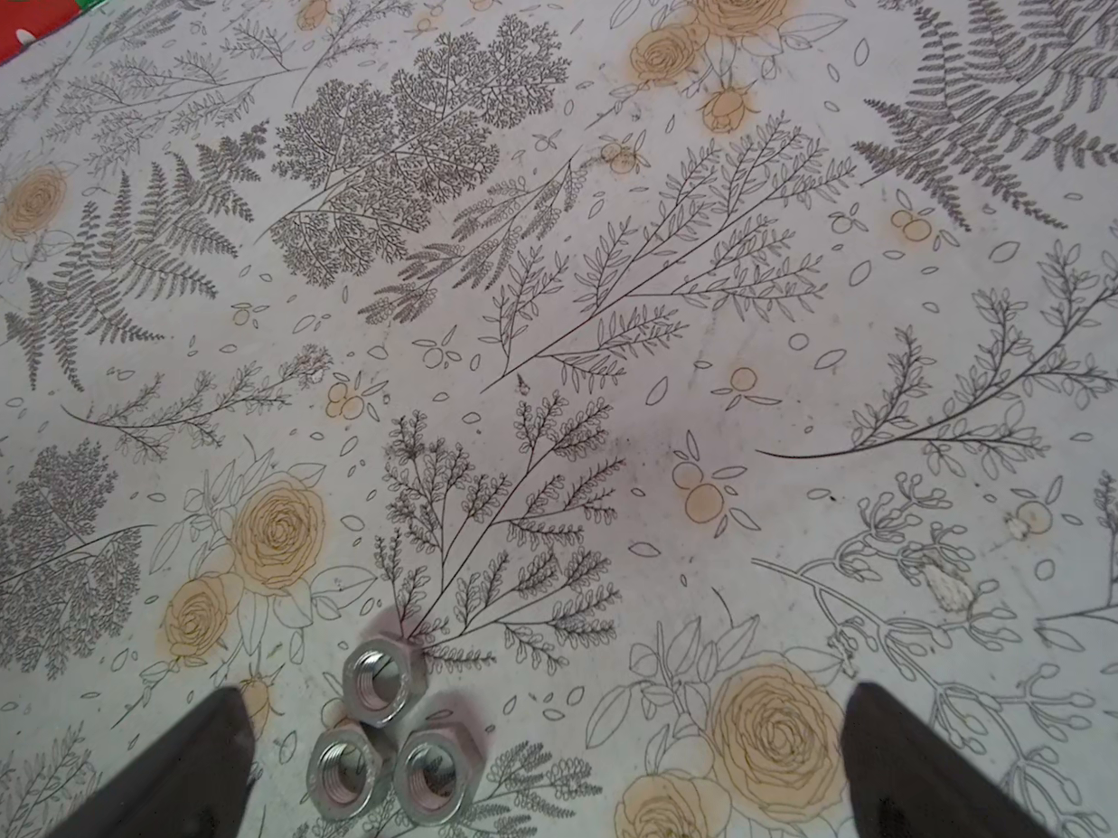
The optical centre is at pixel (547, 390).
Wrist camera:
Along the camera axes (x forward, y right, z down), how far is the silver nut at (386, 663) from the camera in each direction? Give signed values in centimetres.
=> [20.3, -5.4, 8.8]
